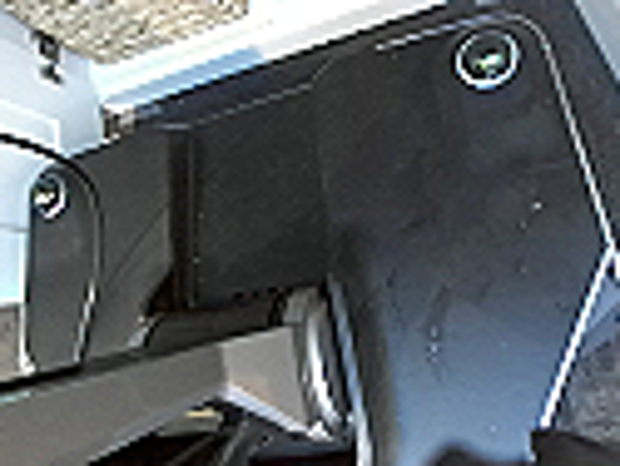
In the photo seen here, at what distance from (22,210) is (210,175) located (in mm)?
319

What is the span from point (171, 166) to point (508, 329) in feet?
1.360

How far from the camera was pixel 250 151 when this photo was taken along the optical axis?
54.1 cm

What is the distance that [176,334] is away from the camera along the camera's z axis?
380mm

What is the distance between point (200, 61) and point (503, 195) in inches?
23.51

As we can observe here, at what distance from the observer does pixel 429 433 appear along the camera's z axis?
371 millimetres

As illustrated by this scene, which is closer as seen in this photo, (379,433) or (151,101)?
(379,433)

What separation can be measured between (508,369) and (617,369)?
0.341 metres

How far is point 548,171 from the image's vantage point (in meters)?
0.382

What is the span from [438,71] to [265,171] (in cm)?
22.2

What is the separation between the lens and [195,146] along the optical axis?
0.572m

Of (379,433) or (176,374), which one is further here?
(379,433)

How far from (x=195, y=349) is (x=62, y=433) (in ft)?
0.287

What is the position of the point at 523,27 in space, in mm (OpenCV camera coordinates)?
(204, -197, 411)

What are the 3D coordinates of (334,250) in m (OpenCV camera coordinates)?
(0.025, 0.017, 0.433)

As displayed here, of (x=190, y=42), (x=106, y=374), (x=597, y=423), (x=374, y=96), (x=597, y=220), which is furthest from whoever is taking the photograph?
(x=190, y=42)

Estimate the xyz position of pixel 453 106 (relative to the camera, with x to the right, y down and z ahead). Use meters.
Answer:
(0.141, -0.124, 0.422)

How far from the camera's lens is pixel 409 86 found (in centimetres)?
44.3

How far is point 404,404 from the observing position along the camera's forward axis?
38.1 cm

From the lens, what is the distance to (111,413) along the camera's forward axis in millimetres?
186

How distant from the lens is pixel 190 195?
54.4 centimetres

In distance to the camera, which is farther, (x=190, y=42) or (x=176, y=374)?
(x=190, y=42)

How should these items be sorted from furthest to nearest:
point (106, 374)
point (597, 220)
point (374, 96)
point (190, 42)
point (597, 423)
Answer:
point (190, 42), point (597, 423), point (374, 96), point (597, 220), point (106, 374)
